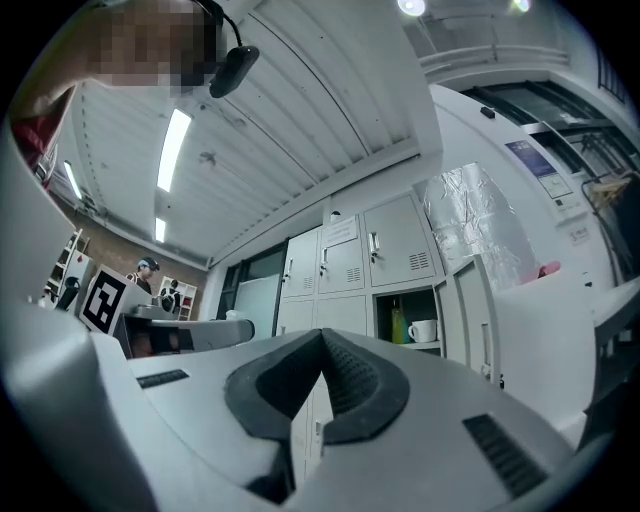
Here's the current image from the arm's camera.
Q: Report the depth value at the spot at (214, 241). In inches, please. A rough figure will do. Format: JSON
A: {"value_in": 133}
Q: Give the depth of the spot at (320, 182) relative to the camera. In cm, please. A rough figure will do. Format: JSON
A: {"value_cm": 193}
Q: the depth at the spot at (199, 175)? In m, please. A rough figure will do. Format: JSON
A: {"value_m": 1.71}
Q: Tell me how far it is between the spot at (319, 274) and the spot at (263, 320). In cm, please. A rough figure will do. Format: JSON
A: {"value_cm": 202}
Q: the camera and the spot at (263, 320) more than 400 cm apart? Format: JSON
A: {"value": false}
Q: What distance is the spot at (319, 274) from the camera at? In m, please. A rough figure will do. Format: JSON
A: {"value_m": 0.85}
